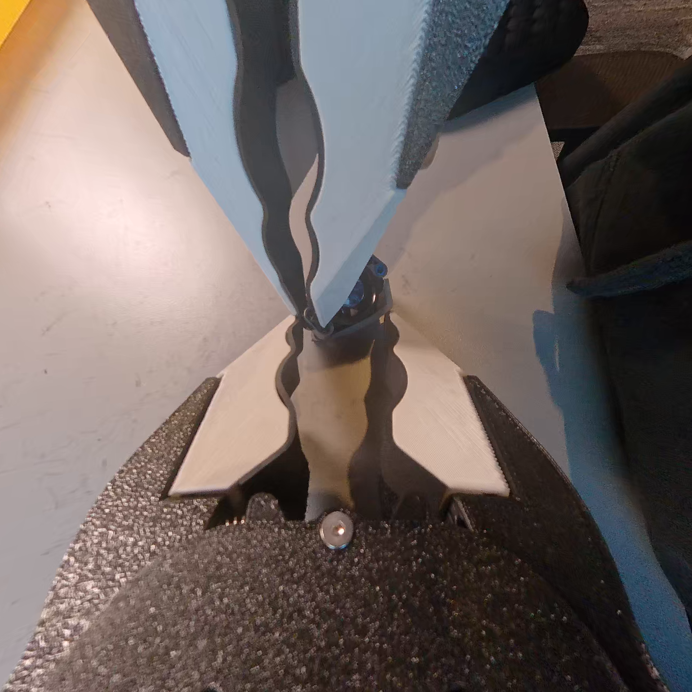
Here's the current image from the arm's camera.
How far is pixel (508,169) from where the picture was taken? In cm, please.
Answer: About 19.0 cm from the camera.
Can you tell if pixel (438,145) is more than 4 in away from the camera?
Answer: yes
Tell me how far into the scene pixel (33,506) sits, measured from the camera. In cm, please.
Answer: Approximately 14.2 cm.
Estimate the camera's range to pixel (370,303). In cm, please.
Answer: I'd estimate 13.8 cm.
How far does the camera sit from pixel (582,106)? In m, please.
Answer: I'd estimate 0.278 m.
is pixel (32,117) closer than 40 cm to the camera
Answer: yes
